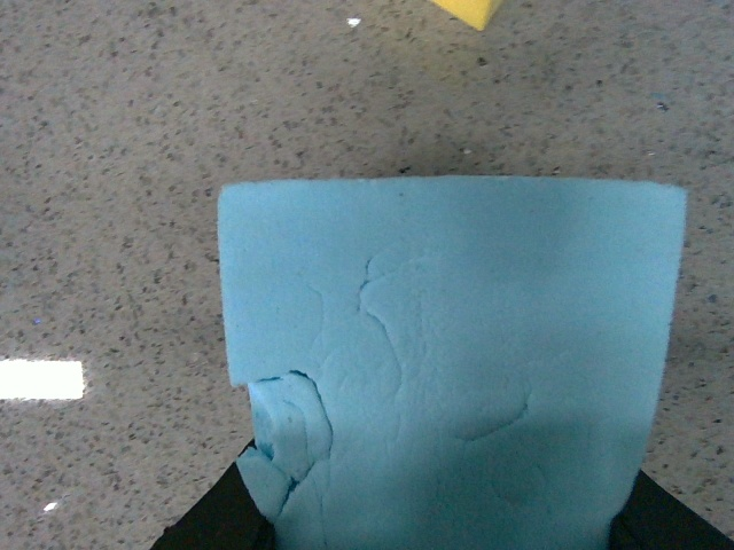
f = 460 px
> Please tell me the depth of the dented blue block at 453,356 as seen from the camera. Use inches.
2.4 in
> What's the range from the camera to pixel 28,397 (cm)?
18.2 cm
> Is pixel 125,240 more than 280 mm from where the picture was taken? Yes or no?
no
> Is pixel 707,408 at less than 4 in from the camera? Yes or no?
no
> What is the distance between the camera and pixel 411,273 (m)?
0.060 m
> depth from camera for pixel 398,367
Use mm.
62 mm
